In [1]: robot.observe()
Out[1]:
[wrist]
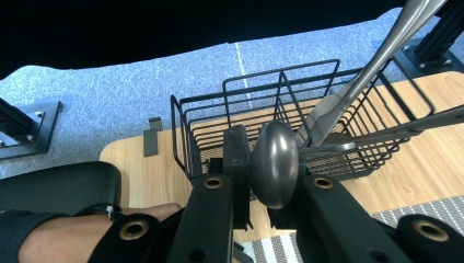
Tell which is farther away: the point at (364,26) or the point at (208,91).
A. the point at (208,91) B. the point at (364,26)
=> B
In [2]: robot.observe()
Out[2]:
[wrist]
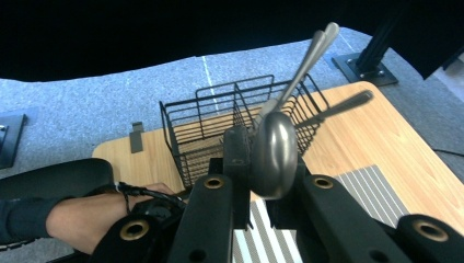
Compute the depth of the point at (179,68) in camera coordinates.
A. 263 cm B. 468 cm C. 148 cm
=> C
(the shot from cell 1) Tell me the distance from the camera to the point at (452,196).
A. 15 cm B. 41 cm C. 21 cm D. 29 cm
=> D
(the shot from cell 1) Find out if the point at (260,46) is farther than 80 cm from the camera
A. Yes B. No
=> A
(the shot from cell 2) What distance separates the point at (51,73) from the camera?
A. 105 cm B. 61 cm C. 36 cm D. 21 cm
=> A
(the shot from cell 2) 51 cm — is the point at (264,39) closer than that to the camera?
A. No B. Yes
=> A
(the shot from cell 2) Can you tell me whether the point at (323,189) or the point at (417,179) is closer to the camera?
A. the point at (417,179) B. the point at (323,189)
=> B
